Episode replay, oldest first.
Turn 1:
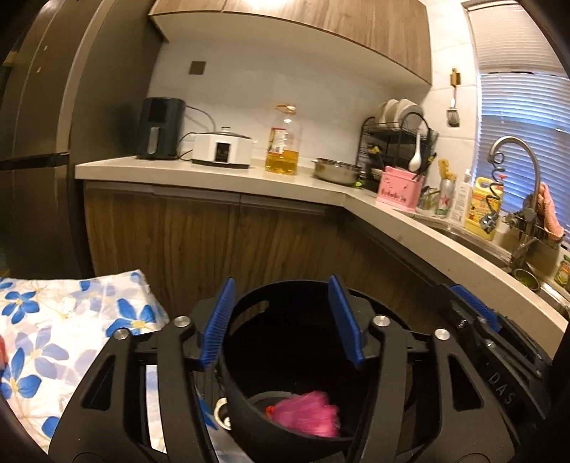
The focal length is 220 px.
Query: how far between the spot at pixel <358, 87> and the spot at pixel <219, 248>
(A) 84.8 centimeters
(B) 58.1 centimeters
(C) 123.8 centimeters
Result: (C)
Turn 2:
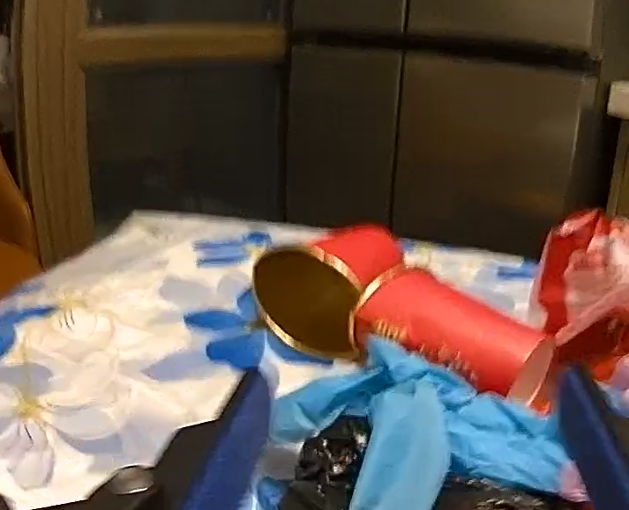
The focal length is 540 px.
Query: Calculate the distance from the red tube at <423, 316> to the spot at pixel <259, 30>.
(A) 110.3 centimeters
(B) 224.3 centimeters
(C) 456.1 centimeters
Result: (A)
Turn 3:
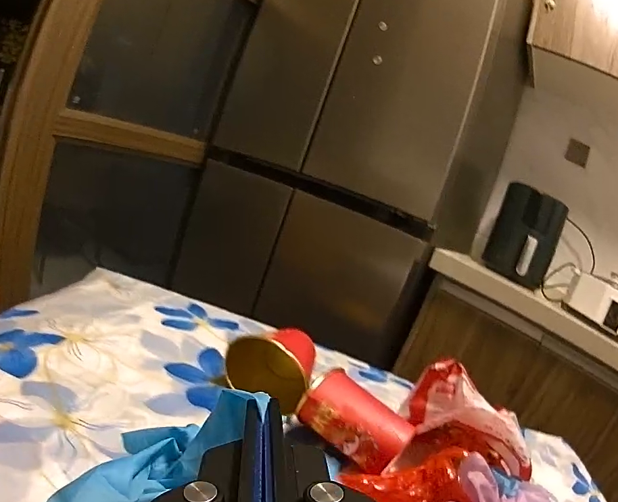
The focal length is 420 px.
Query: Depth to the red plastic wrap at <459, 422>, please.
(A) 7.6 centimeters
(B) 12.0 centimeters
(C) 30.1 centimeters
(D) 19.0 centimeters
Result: (C)
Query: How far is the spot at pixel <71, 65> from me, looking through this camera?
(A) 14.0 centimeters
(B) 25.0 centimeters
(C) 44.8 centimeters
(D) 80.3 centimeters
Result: (D)
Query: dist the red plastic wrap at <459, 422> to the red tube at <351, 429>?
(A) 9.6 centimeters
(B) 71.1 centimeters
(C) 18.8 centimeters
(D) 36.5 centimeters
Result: (A)
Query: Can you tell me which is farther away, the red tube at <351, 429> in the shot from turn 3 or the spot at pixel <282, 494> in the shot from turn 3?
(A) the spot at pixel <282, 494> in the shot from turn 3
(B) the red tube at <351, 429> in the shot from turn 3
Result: (B)
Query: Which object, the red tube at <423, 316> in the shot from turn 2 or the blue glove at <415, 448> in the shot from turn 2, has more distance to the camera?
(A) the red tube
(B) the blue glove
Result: (A)
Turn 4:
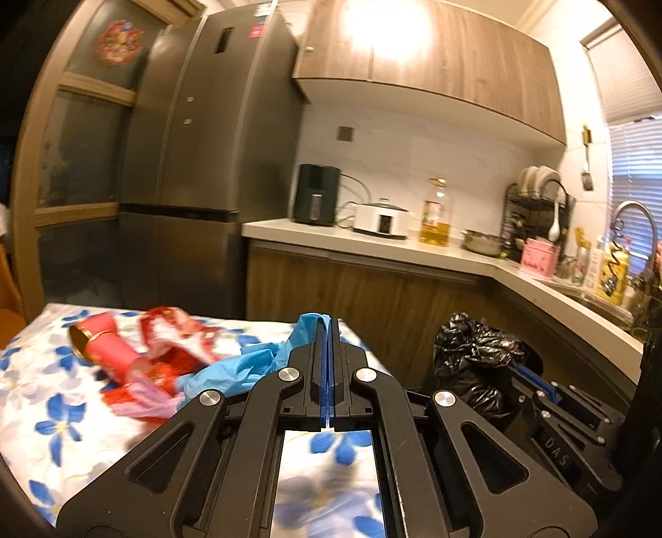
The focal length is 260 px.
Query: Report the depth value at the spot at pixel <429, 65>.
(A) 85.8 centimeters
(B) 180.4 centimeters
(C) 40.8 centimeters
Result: (A)
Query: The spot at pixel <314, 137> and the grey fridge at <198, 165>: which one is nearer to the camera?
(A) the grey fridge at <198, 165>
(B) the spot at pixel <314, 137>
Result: (A)
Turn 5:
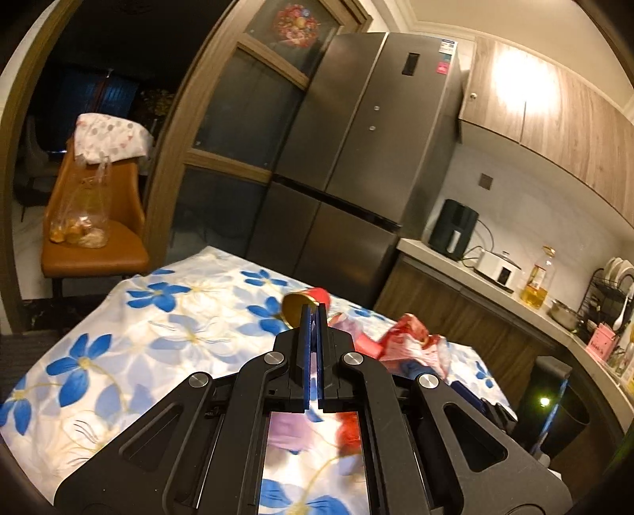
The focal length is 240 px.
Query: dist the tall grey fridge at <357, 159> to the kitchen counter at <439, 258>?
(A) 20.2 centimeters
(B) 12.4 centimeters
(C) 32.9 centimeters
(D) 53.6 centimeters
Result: (D)
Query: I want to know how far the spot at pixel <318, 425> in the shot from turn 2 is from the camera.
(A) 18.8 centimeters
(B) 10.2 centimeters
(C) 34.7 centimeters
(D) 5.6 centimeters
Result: (A)
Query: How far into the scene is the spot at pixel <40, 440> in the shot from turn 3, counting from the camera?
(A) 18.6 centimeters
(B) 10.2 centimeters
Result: (A)
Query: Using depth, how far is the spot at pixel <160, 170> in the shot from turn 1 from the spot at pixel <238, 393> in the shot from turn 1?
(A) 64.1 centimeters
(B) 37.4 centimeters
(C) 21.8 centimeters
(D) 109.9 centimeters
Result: (A)
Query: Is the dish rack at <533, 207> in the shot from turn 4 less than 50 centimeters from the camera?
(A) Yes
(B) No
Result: (B)
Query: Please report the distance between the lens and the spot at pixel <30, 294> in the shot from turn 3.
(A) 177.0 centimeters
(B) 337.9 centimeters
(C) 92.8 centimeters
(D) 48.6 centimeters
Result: (C)
